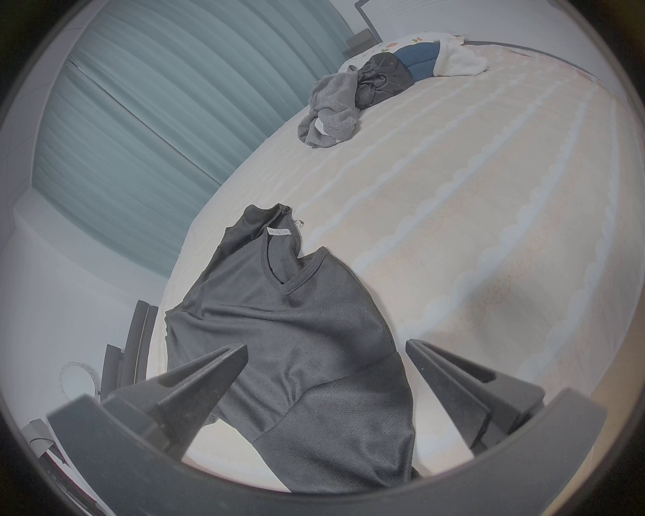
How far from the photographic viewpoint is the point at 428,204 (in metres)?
0.150

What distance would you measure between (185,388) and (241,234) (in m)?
0.308

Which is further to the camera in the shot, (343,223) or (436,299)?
(343,223)

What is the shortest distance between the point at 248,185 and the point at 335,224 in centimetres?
49.4

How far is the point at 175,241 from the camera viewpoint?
5.329 ft

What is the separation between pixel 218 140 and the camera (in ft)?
3.667

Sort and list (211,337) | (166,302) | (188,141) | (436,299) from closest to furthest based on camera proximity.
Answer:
(436,299), (211,337), (166,302), (188,141)

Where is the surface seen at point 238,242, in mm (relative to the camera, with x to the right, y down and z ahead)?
(-167, -31, 327)

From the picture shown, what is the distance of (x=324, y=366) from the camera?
0.426ft

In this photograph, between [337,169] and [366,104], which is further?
[366,104]

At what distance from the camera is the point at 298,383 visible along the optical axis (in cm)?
13.4

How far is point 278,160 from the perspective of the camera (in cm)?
49.5

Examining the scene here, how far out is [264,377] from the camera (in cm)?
16.0

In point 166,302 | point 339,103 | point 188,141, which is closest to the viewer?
point 339,103

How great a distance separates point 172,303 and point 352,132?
0.794 m

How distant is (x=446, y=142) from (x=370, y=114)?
241mm

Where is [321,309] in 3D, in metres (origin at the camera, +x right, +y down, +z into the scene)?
(0.000, 0.048, 0.159)

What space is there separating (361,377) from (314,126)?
46.9 centimetres

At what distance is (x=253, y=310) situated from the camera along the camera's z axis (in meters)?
0.217

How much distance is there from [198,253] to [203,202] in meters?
1.242

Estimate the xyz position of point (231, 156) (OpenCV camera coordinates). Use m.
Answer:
(-0.767, -0.858, 1.245)

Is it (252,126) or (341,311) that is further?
(252,126)

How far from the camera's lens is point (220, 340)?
0.232m
